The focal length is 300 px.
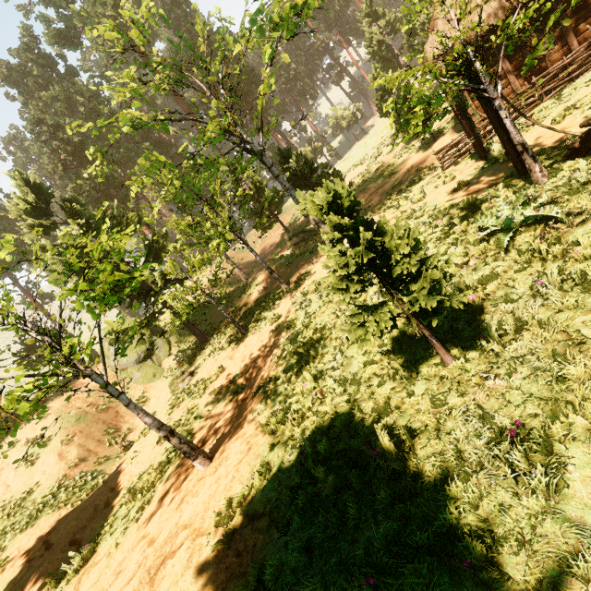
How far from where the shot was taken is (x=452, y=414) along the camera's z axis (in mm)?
4125

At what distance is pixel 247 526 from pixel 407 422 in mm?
3044

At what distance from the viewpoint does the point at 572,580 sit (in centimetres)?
244

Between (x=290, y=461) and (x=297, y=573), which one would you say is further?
(x=290, y=461)

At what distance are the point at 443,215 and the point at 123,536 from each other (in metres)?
12.7

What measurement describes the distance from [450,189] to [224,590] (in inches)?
489

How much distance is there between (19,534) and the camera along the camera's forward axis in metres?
11.2

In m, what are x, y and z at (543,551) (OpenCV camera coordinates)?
(2.19, 2.26, 2.61)

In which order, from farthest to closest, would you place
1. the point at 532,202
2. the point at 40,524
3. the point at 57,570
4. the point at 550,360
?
the point at 40,524 → the point at 57,570 → the point at 532,202 → the point at 550,360

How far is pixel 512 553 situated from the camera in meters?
2.66

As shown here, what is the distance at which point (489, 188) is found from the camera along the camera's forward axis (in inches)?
343

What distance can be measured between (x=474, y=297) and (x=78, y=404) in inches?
853

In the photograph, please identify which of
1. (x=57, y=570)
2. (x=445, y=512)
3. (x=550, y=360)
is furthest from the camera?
(x=57, y=570)

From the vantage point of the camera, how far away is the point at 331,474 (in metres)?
4.52

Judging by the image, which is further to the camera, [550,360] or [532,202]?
[532,202]

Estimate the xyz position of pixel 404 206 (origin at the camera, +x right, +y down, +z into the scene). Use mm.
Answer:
(4843, -3944, 13078)

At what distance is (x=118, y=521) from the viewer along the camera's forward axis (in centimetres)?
859

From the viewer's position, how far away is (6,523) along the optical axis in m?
12.0

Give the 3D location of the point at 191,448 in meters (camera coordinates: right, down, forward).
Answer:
(-2.61, 3.84, 7.43)

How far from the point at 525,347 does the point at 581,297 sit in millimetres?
1012

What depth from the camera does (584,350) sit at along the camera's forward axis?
11.6ft

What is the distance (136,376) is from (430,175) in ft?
72.8
